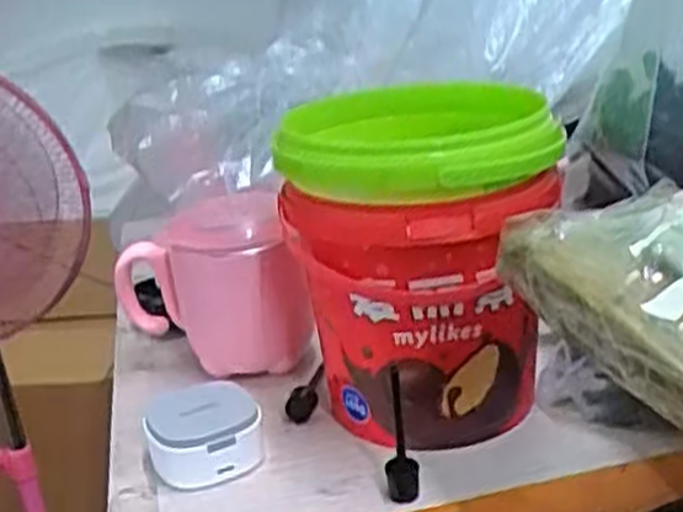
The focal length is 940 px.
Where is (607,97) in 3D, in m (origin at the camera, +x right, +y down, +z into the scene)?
(0.129, -0.077, 0.455)

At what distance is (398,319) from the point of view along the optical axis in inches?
16.56

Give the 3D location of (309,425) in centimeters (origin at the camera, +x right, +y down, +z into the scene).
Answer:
(-1.6, 8.7, 48.5)

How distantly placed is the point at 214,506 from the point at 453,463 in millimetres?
112

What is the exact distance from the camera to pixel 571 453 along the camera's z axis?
1.424 ft

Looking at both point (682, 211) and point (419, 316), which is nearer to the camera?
point (682, 211)

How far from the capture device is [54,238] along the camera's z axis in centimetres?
108.6

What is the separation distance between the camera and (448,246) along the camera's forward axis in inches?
15.95

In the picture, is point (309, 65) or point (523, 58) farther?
point (309, 65)

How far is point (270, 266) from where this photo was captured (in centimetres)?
50.0

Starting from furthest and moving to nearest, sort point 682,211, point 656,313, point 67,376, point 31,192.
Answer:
point 67,376, point 31,192, point 682,211, point 656,313

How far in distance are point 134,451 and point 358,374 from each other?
0.395 ft

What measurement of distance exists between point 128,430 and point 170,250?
9.9cm

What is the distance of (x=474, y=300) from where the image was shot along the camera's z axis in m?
0.419

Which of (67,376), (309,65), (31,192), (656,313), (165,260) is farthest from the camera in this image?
(67,376)

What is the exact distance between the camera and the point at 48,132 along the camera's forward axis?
91.1 cm

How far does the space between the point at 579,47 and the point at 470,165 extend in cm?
19.2

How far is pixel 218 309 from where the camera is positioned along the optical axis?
0.574 m

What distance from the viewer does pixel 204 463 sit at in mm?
441

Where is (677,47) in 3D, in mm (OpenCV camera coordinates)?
(168, -104, 467)

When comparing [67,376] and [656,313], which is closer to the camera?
[656,313]

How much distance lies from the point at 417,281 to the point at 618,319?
0.493ft

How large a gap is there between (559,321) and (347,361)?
16.9 centimetres
